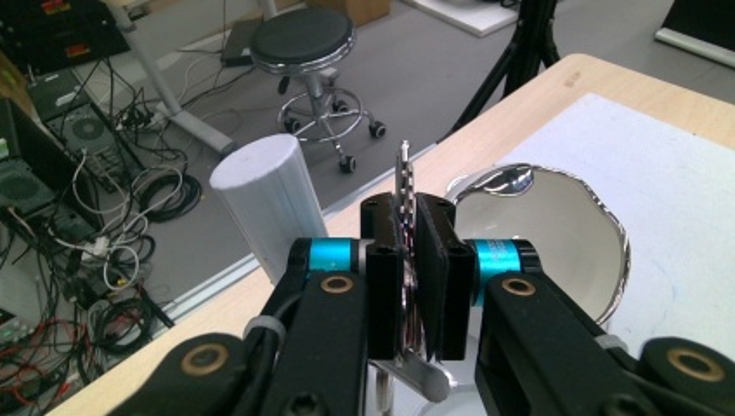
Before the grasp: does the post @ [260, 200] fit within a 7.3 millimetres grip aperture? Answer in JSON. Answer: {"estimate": false}
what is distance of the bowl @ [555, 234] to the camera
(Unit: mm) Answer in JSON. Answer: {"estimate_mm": 288}
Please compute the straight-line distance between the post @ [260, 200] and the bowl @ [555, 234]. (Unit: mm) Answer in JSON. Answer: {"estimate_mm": 270}
